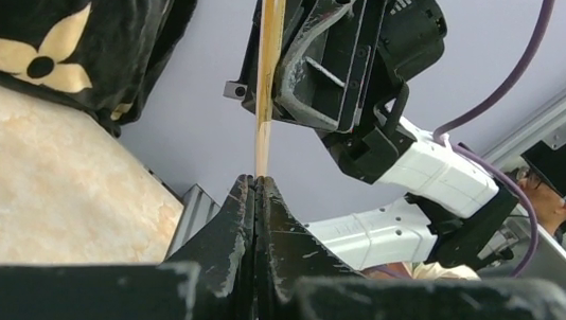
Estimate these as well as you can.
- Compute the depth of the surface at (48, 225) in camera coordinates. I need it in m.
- That's 0.471 metres.
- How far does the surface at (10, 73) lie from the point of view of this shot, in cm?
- Approximately 52.5 centimetres.
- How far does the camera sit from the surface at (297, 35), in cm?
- 21.6 centimetres, roughly.
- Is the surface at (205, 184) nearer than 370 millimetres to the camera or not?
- No
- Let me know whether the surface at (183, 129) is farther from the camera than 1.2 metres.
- No
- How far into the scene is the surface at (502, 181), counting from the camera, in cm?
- 52.8 centimetres, roughly.
